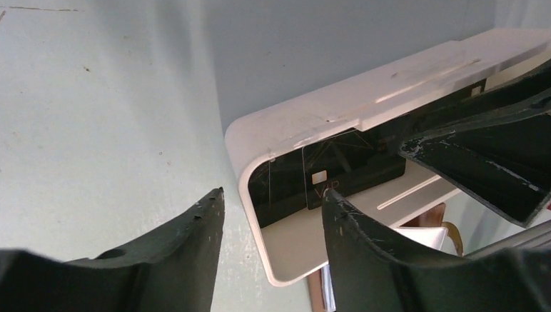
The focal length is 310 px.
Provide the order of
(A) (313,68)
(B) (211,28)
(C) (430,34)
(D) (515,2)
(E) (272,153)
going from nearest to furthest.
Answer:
(E) (272,153), (B) (211,28), (A) (313,68), (C) (430,34), (D) (515,2)

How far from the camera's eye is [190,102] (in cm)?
17.7

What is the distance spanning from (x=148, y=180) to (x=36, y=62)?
0.267 feet

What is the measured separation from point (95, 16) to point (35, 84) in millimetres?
43

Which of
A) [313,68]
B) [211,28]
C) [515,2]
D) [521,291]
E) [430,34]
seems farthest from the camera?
[515,2]

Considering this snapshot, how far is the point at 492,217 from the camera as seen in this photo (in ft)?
1.403

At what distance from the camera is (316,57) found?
0.653ft

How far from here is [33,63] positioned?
0.139 meters

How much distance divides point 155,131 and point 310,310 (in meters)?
0.263

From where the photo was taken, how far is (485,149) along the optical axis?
169mm

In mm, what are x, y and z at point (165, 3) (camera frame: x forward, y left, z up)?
(151, 54, 75)

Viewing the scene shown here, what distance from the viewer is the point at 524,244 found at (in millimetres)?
523

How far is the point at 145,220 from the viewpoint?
0.198 meters

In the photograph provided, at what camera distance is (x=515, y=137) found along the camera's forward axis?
157mm

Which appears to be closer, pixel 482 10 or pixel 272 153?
pixel 272 153

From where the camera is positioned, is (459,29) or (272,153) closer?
(272,153)

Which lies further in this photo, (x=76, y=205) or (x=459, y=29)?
(x=459, y=29)

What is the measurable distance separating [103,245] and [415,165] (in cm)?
23.4

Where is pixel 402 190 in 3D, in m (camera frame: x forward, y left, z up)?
(0.231, -0.096, -0.026)

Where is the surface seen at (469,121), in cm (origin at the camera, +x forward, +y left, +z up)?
(17.1, -10.8, 2.0)

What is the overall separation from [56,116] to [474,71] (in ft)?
0.742

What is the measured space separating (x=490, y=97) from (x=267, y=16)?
0.473 feet

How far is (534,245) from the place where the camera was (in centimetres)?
54.7
